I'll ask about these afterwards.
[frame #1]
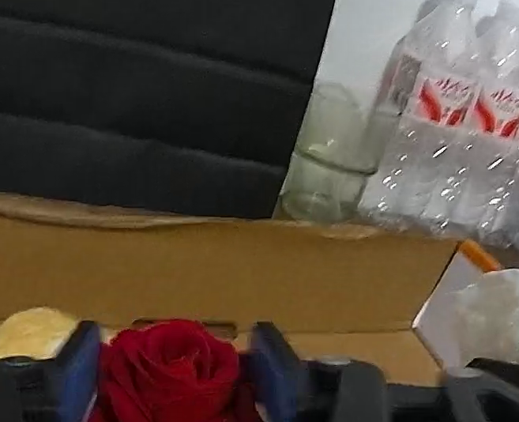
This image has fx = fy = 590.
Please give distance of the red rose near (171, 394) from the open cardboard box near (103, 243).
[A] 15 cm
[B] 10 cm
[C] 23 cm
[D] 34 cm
[A]
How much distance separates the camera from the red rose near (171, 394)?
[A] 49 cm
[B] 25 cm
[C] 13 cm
[C]
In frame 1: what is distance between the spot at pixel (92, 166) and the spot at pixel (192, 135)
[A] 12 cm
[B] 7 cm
[B]
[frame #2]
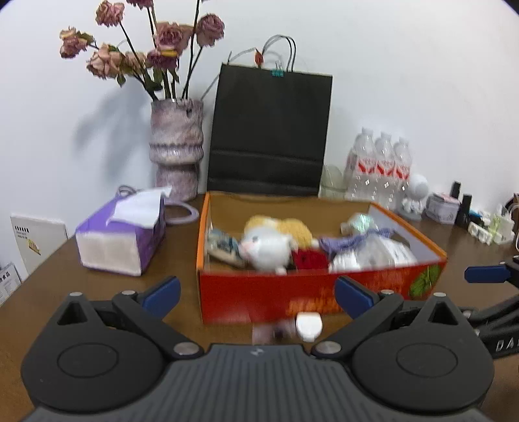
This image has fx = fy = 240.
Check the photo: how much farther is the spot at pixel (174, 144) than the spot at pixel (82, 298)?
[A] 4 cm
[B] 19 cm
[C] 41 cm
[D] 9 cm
[C]
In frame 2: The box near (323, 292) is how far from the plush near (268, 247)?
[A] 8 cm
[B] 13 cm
[A]
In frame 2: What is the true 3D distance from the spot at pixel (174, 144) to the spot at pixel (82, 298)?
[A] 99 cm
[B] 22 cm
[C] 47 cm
[C]
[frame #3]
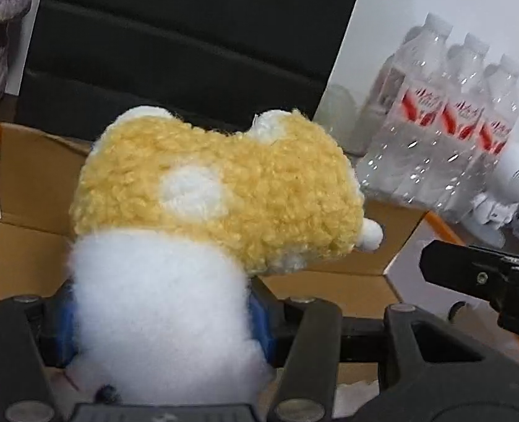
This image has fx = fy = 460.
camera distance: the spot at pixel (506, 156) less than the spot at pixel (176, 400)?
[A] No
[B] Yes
[A]
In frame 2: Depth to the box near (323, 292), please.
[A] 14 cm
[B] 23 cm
[B]
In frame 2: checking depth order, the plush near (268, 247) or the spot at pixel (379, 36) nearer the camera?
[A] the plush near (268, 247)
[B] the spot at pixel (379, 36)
[A]
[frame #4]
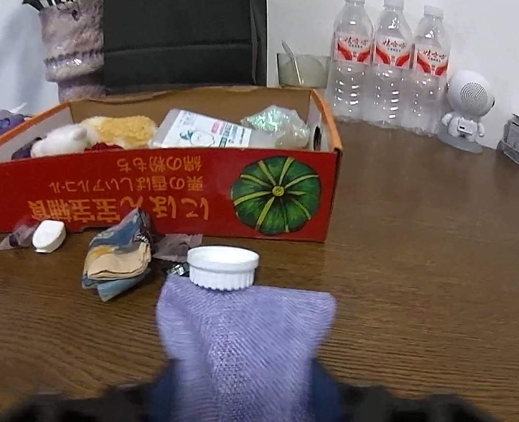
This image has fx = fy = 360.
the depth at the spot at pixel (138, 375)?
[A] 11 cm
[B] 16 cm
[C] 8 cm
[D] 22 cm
[B]
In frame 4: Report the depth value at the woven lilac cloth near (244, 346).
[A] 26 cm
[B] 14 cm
[B]
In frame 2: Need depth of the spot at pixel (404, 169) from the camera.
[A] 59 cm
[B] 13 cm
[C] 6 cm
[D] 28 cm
[A]
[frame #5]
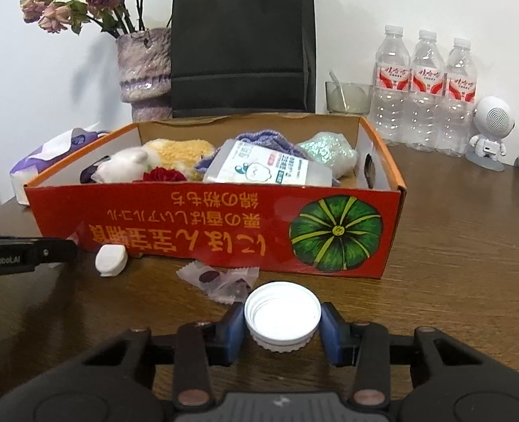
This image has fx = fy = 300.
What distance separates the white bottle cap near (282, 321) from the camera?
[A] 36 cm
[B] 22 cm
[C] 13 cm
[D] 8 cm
[C]
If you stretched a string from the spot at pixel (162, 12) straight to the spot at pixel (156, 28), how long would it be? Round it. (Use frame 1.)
1 cm
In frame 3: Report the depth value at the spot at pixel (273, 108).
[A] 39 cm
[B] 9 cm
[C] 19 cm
[A]
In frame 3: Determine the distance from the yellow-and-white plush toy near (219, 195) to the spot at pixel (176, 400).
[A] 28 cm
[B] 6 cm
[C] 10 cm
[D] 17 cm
[B]
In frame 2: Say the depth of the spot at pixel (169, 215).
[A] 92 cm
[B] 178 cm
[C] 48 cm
[C]
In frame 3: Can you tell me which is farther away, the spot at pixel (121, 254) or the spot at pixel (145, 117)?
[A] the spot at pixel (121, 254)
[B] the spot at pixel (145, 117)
[B]
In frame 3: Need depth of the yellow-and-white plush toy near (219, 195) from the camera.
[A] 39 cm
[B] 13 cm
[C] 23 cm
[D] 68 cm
[B]
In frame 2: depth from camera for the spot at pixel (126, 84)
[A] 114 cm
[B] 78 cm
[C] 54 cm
[C]
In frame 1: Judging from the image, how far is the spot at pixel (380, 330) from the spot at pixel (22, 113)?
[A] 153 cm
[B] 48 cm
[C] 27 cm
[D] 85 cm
[C]
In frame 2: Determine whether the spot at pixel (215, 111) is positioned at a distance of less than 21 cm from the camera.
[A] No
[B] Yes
[A]
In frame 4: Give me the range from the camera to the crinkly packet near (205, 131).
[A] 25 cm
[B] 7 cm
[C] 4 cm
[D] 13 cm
[A]
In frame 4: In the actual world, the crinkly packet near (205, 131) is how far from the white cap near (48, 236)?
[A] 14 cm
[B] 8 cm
[A]
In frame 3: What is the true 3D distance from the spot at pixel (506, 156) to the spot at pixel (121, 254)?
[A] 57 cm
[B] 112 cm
[A]
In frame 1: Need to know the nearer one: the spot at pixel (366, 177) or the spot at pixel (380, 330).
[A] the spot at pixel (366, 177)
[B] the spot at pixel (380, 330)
[B]
